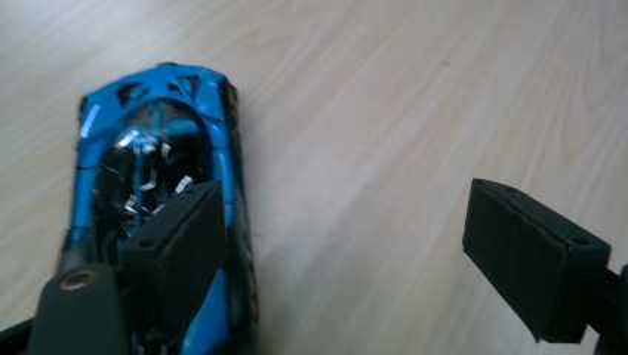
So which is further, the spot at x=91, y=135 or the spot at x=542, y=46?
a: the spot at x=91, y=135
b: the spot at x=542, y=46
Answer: b: the spot at x=542, y=46
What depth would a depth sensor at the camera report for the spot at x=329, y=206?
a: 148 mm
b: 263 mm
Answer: a: 148 mm
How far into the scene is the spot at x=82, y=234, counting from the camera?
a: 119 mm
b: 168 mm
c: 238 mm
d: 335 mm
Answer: a: 119 mm
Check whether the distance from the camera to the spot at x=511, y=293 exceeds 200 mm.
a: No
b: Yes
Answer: a: No
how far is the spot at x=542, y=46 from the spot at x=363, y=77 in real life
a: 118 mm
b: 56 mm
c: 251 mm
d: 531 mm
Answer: a: 118 mm
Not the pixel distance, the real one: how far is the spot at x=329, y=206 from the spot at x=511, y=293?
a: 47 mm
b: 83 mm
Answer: b: 83 mm
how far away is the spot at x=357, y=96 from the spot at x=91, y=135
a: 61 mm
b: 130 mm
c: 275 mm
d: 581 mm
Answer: b: 130 mm
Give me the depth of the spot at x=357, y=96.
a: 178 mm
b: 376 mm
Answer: a: 178 mm
